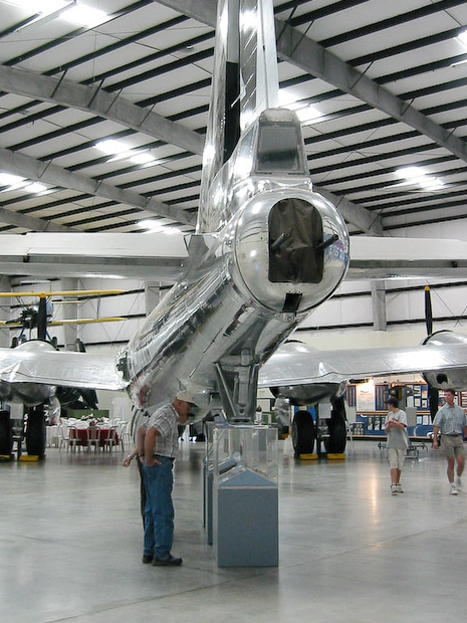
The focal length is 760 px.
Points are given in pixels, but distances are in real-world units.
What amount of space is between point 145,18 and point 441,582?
14677 millimetres

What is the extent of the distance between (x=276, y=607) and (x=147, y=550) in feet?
5.86

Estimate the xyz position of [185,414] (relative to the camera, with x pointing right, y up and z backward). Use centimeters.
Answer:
(-44, -92, -689)

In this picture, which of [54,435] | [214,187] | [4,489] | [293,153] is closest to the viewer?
[293,153]

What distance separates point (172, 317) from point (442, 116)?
16923 millimetres

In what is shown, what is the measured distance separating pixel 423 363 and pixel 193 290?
8.03 m

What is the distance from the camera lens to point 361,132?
77.8 ft

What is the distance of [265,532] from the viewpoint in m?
6.30

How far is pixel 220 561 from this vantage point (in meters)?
6.24

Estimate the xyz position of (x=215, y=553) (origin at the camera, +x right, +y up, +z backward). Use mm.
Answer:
(-154, -2033, -6510)

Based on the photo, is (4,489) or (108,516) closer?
(108,516)

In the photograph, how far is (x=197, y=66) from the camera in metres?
19.2

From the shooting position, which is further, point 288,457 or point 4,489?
point 288,457

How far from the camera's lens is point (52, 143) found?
79.9ft

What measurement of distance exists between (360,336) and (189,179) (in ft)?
32.9

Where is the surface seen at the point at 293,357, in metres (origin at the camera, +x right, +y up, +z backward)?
(1.13, -0.86, -14.43)

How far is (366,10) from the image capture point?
16750 mm

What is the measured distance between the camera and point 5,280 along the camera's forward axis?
39817 mm

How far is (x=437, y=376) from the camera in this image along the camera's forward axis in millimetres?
16228

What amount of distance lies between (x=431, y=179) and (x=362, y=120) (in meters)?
5.78

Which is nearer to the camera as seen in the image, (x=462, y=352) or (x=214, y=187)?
(x=214, y=187)

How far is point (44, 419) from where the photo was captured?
18.7 meters

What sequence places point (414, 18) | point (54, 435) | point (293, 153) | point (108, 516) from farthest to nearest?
point (54, 435) → point (414, 18) → point (108, 516) → point (293, 153)
